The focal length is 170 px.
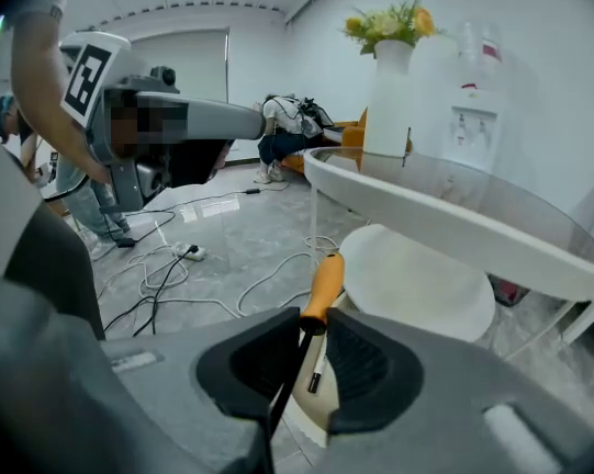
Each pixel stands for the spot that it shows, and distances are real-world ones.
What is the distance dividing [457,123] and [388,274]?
923mm

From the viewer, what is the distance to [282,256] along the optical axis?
0.746m

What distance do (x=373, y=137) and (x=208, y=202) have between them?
141.3 cm

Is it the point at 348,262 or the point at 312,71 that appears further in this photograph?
the point at 312,71

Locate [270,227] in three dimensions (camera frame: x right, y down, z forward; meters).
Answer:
(-0.153, -0.053, 0.960)

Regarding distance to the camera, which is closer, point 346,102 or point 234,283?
point 234,283

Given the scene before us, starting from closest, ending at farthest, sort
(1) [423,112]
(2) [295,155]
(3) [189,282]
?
1. (3) [189,282]
2. (1) [423,112]
3. (2) [295,155]

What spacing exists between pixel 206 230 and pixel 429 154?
1664mm

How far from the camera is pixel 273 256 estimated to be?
29.50 inches

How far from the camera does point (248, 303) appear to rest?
0.540 meters

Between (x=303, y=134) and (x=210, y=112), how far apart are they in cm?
146.6

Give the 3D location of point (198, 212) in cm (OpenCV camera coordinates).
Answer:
(-76.0, -17.8, 118.2)

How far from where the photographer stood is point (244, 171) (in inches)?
92.83

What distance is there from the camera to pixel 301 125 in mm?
1238

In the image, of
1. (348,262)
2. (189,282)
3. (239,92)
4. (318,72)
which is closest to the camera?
(348,262)

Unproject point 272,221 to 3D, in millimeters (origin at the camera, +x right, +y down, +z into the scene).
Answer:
(-152, -98, 1031)

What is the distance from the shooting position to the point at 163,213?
3.928 ft

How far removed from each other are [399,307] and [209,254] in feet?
2.598

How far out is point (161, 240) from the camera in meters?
0.861

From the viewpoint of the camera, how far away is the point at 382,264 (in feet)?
1.274

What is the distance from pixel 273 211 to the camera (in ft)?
3.774

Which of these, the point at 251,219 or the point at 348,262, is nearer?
the point at 348,262

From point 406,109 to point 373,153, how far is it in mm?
112
